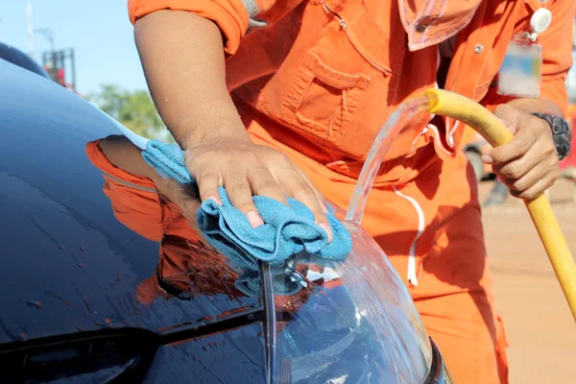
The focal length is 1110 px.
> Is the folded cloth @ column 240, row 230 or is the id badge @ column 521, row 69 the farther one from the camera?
I'd go with the id badge.
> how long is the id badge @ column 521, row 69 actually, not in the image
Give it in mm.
Best guess, 81 millimetres.
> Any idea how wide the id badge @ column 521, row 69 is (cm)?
Looks like 5.7 centimetres.
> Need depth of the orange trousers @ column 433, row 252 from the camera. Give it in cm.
It's 161.9 centimetres away.
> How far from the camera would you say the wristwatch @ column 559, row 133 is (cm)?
Looks like 143.0 centimetres.
